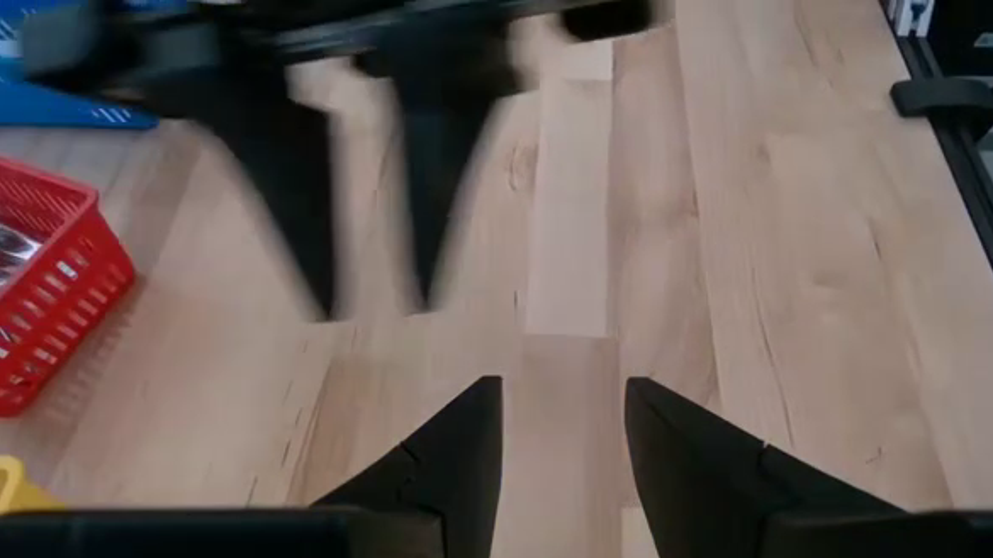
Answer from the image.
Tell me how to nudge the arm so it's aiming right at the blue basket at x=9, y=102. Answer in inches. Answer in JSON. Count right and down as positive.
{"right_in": -12.5, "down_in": -2.4}
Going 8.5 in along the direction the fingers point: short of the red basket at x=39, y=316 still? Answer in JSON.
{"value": false}
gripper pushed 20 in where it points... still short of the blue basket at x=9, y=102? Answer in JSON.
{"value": false}
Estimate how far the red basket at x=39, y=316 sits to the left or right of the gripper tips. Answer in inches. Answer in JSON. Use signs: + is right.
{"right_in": -8.9}
